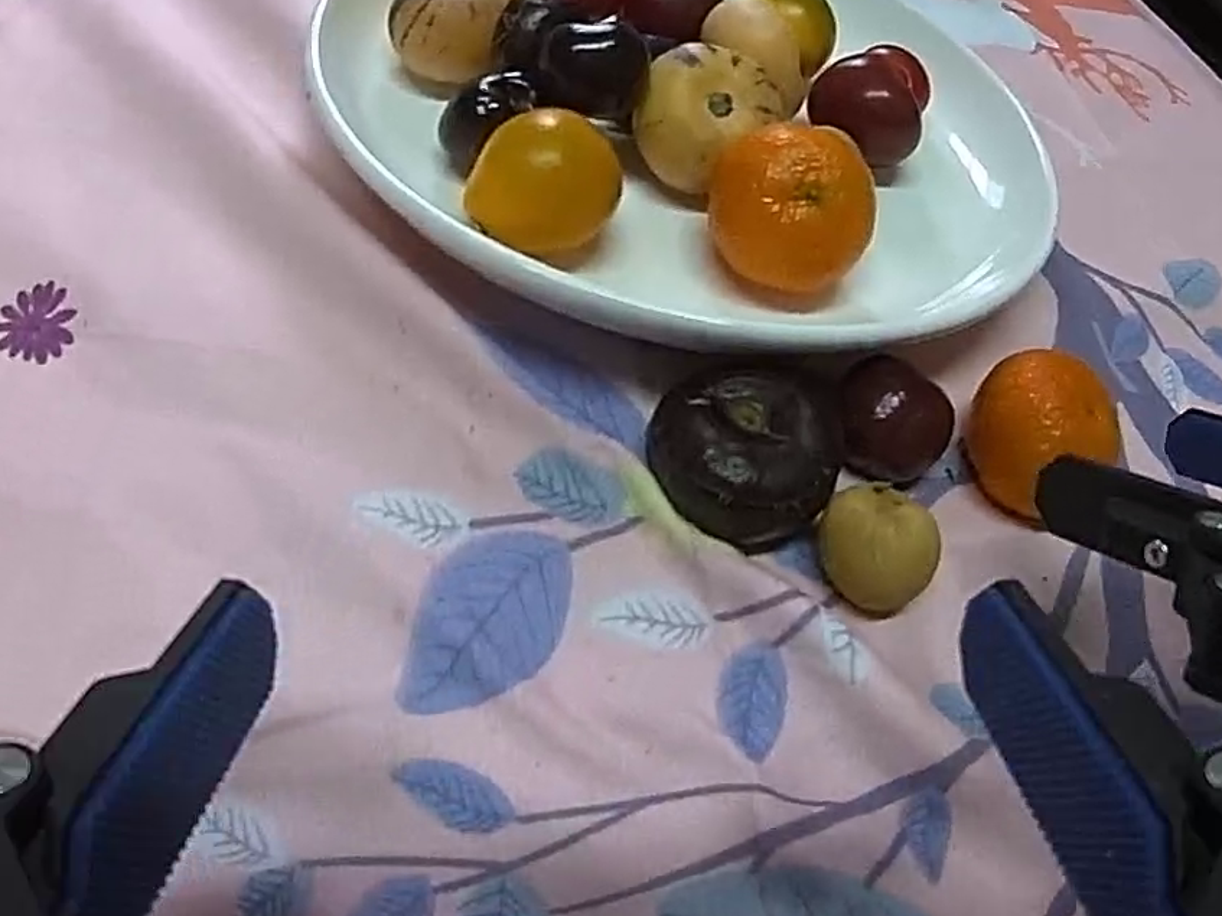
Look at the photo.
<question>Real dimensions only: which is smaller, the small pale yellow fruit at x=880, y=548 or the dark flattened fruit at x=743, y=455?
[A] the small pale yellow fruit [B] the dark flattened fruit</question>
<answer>A</answer>
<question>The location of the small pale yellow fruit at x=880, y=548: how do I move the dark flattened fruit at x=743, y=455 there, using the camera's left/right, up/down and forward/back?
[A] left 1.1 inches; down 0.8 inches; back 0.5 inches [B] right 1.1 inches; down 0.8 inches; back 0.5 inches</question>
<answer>B</answer>
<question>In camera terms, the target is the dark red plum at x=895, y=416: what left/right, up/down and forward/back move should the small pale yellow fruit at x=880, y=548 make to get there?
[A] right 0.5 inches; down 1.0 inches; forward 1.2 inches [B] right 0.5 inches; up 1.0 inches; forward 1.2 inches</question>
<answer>B</answer>
